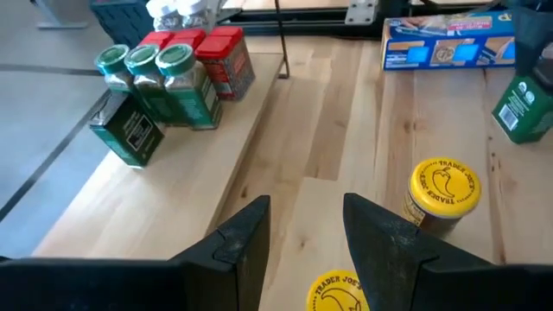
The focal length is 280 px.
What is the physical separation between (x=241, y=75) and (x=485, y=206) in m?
0.343

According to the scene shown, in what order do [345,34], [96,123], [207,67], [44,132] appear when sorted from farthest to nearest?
[44,132], [345,34], [207,67], [96,123]

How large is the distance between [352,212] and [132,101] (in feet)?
1.077

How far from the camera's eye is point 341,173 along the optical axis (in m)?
0.365

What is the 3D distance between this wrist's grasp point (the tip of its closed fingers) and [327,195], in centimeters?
24.6

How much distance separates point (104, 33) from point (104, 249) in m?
3.425

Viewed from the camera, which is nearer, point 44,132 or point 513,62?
point 513,62

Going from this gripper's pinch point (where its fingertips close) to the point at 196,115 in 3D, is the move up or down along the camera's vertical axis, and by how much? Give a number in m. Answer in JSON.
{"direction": "up", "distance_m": 0.075}

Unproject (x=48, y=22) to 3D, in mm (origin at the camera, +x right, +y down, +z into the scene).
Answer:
(-2688, -1599, 3250)

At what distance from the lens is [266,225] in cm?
9.2

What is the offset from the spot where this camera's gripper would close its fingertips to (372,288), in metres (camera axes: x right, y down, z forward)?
(0.017, 0.018, -0.030)

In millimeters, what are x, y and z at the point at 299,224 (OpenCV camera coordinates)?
(25, 78, 332)

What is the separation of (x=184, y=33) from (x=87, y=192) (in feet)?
0.832

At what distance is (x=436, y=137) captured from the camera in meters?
0.372

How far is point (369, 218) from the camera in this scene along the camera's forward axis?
0.080 m

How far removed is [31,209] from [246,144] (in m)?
1.912

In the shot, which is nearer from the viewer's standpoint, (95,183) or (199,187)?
(199,187)

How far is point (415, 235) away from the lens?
6.9 cm

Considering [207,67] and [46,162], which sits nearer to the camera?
[207,67]

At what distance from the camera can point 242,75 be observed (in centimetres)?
40.3

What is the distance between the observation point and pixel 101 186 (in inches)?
14.28

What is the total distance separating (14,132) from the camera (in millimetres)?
2121

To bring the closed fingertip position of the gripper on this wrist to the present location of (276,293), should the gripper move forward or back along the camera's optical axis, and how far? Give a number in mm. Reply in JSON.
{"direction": "forward", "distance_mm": 181}

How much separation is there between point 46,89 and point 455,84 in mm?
3103

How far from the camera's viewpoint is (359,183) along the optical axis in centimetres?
35.0

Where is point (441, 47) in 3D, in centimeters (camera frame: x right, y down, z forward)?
(24.9, -16.9, 42.2)

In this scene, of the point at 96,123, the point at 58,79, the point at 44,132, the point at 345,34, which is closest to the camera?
the point at 96,123
